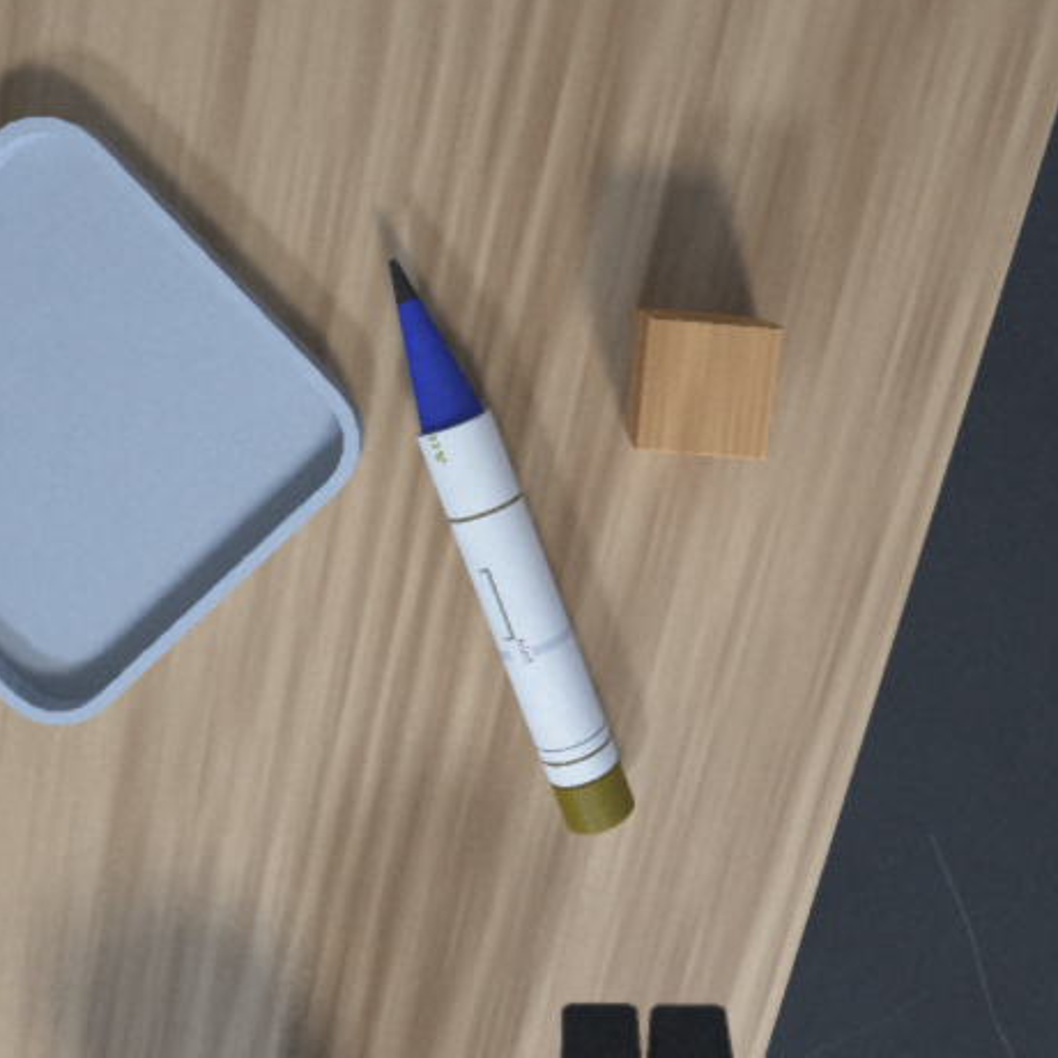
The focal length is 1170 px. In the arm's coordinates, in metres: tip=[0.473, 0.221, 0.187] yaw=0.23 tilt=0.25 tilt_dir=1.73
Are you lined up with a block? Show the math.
Block: pixel (702, 382)
Spot straight below the gripper: (570, 556)
Gap right in the picture ≈ 0.026 m
Gap up in the picture ≈ 0.046 m
Picture right, in the arm's axes = (cos(yaw), sin(yaw)) = (cos(0.23), sin(0.23)) = (0.974, 0.228)
Picture up, in the arm's axes = (-sin(yaw), cos(yaw)) = (-0.228, 0.974)
Move = gap right · picture right + gap up · picture up = 0.026 · (0.974, 0.228) + 0.046 · (-0.228, 0.974) = (0.015, 0.051) m
New position = tip + move = (0.473, 0.221) + (0.015, 0.051) = (0.488, 0.272) m
Distance to move = √(0.015² + 0.051²) = 0.053 m
Lined up (within 0.02 m)? 0.053 ≥ 0.02, so no
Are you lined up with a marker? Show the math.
Marker: pixel (511, 578)
Spot straight below the gripper: (570, 556)
Gap right in the picture ≈ -0.014 m
Gap up in the picture ≈ 0.000 m
Picture right, in the arm's axes = (cos(yaw), sin(yaw)) = (cos(0.23), sin(0.23)) = (0.974, 0.228)
Picture up, in the arm's axes = (-sin(yaw), cos(yaw)) = (-0.228, 0.974)
Move = gap right · picture right + gap up · picture up = -0.014 · (0.974, 0.228) + 0.000 · (-0.228, 0.974) = (-0.014, -0.003) m
New position = tip + move = (0.473, 0.221) + (-0.014, -0.003) = (0.459, 0.218) m
Distance to move = √((-0.014)² + (-0.003)²) = 0.014 m
Lined up (within 0.02 m)? 0.014 < 0.02, so yes
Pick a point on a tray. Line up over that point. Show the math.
Tray: pixel (51, 422)
Spot straight below the gripper: (570, 556)
Gap right in the picture ≈ -0.122 m
Gap up in the picture ≈ 0.033 m
Picture right, in the arm's axes = (cos(yaw), sin(yaw)) = (cos(0.23), sin(0.23)) = (0.974, 0.228)
Picture up, in the arm's axes = (-sin(yaw), cos(yaw)) = (-0.228, 0.974)
Move = gap right · picture right + gap up · picture up = -0.122 · (0.974, 0.228) + 0.033 · (-0.228, 0.974) = (-0.126, 0.004) m
New position = tip + move = (0.473, 0.221) + (-0.126, 0.004) = (0.347, 0.225) m
Distance to move = √((-0.126)² + 0.004²) = 0.126 m
Already lined up (within 0.02 m)? 0.126 ≥ 0.02, so no
